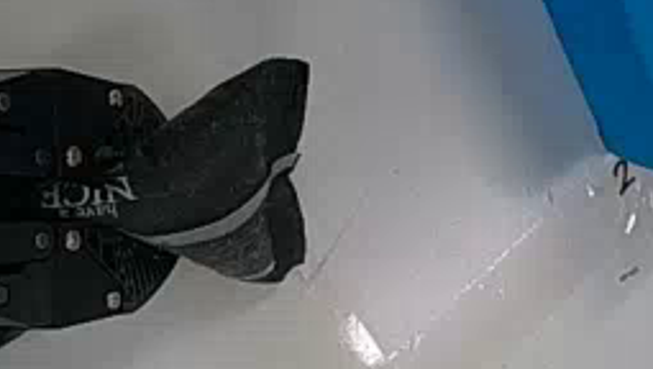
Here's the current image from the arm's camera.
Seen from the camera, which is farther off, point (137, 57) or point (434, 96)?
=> point (434, 96)
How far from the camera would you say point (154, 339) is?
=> around 21.5 centimeters
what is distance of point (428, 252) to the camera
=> around 26.1 centimeters
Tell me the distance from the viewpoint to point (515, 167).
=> around 27.8 centimeters
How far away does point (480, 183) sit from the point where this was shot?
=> around 27.0 centimeters
